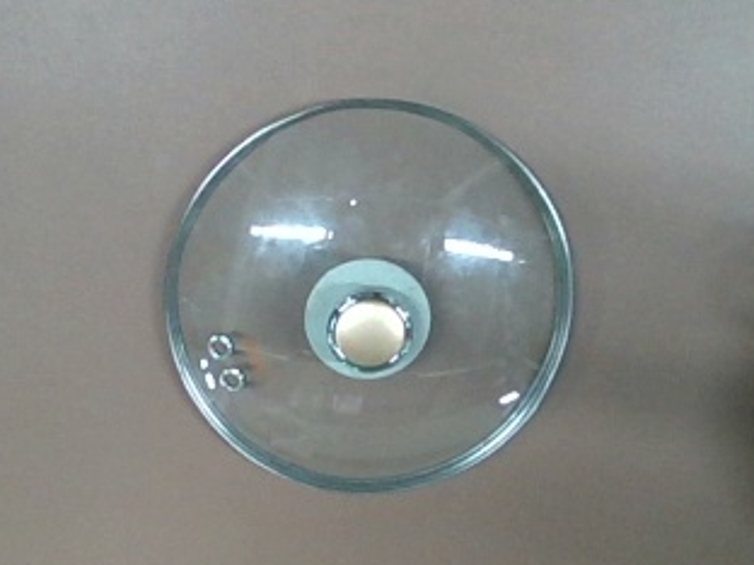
- will need to grip the lid at 370,269, how wide is it
- 242 millimeters.
